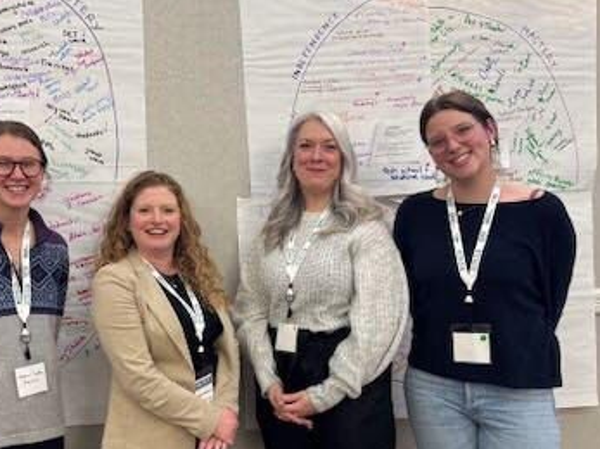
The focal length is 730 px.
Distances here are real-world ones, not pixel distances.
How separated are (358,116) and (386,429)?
0.93 m

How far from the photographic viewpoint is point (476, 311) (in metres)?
1.83

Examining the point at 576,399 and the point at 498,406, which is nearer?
the point at 498,406

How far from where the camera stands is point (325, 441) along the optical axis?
6.03 ft

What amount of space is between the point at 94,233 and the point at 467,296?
3.36 ft

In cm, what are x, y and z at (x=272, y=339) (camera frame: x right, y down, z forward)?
(-7, 30, 193)

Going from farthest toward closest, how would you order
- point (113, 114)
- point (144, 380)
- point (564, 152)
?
1. point (564, 152)
2. point (113, 114)
3. point (144, 380)

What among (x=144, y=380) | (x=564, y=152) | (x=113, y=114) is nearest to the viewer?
(x=144, y=380)

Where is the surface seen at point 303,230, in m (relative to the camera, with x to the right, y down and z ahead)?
(0.01, 0.02, 1.94)

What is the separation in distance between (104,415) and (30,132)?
0.83 meters

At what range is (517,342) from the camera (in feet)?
5.90

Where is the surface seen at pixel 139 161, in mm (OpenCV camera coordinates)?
(-461, -181, 2081)

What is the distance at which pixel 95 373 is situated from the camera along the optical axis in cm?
204

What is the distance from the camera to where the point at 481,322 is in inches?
71.8

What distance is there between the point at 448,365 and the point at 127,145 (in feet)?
3.46

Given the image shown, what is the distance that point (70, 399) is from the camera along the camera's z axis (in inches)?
79.5

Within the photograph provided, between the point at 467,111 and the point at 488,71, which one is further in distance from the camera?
the point at 488,71

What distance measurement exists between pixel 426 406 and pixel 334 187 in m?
0.61

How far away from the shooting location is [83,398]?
2.03 m

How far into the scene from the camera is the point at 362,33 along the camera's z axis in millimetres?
2268

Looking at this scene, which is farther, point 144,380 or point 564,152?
point 564,152

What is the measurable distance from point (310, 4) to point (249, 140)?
1.45ft

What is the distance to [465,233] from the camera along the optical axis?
1866mm
